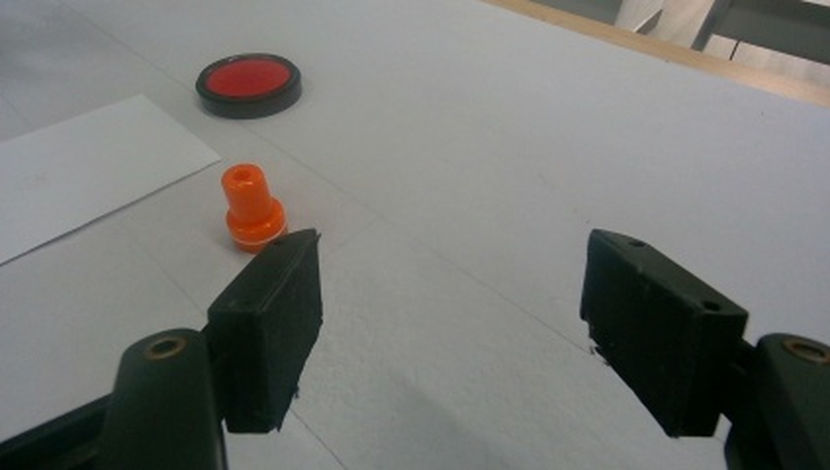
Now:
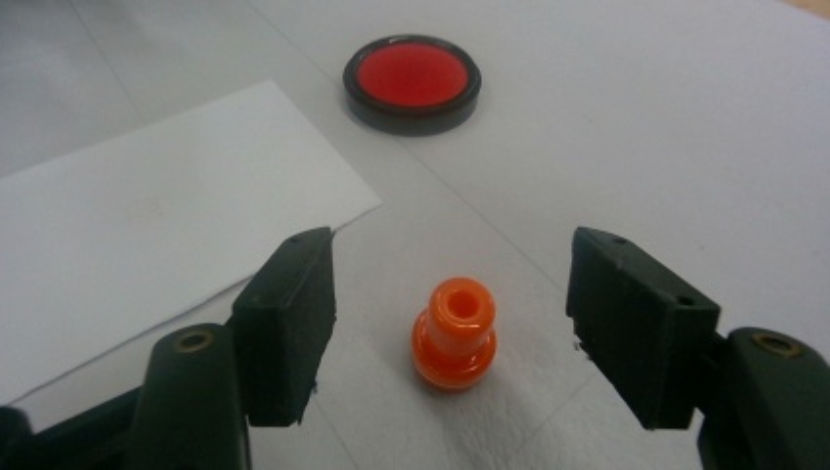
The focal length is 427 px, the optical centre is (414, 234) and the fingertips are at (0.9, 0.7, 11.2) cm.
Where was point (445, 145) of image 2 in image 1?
[275, 121]
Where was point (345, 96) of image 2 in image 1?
[199, 98]
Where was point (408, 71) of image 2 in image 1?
[246, 76]
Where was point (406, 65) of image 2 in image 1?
[244, 73]
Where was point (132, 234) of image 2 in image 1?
[22, 196]
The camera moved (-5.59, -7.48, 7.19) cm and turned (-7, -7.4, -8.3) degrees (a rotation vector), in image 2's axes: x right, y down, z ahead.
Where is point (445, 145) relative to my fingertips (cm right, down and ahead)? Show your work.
In image 1: (275, 121)
Lens distortion: small
Without the rotation = (275, 121) rotated by (7, 7.4, 8.3) degrees = (351, 52)
Shift in x = 351 - 445 = -94 px
Pixels from centre = 351 - 414 = -63 px
Depth = (focal length × move right - pixels from centre × move ahead) / shift = (427 × (-5.59) - (-63) × 7.19) / (-94) = (-2386.93 - (-452.97)) / (-94) = -1933.96 / (-94) = 20.6 cm
Right of the camera = (x - centre x) × depth / focal length = (445 - 414) × 20.6 / 427 = 1.5 cm
Down from the camera = (y - centre y) × depth / focal length = (145 - 234) × 20.6 / 427 = -4.3 cm
From the fingertips = (right, down, depth) - fingertips = (1.5, -4.3, 20.6) - (0.9, 0.7, 11.2) = (0.6, -5.0, 9.4) cm
Between the fingers? no
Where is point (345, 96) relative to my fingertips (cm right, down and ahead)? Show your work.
In image 1: (199, 98)
Lens distortion: small
Without the rotation = (199, 98) rotated by (7, 7.4, 8.3) degrees = (280, 21)
Shift in y = 21 - 96 = -75 px
Pixels from centre = 21 - 234 = -213 px
Depth = (focal length × move down - pixels from centre × move ahead) / shift = (427 × (-7.48) - (-213) × 7.19) / (-75) = (-3193.96 - (-1531.47)) / (-75) = -1662.49 / (-75) = 22.2 cm
Right of the camera = (x - centre x) × depth / focal length = (345 - 414) × 22.2 / 427 = -3.6 cm
Down from the camera = (y - centre y) × depth / focal length = (96 - 234) × 22.2 / 427 = -7.2 cm
From the fingertips = (right, down, depth) - fingertips = (-3.6, -7.2, 22.2) - (0.9, 0.7, 11.2) = (-4.5, -7.9, 11.0) cm
Between the fingers? no
